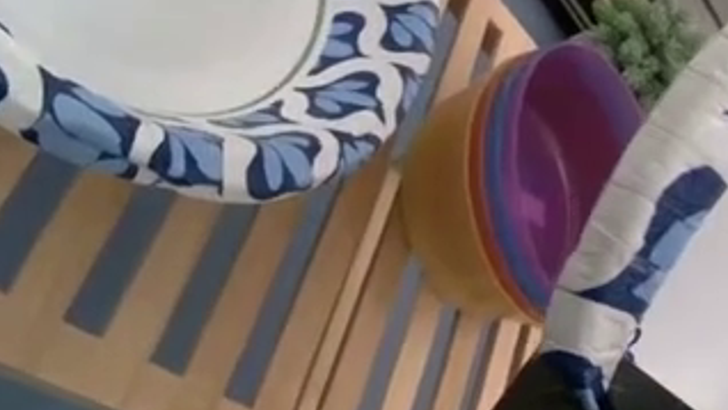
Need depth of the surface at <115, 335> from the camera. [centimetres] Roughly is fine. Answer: Approximately 23 centimetres.
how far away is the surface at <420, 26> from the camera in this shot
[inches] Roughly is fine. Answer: Approximately 10 inches.
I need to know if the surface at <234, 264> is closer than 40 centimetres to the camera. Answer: Yes.
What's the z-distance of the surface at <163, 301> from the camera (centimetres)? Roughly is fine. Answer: Approximately 24 centimetres.
